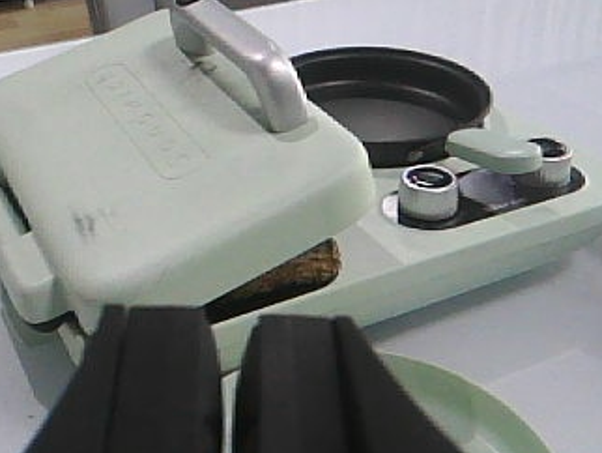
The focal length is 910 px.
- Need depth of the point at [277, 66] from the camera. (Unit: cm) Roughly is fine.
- About 47 centimeters.
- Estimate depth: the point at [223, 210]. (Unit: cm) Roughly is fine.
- Around 44 centimeters.
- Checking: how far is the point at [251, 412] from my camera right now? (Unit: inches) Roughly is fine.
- I'd estimate 4 inches.
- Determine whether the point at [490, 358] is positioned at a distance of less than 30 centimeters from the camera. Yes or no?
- no
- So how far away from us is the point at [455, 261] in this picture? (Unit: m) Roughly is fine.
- It's about 0.51 meters away.
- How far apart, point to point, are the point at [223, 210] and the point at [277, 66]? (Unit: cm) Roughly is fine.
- Straight line: 8 centimeters.
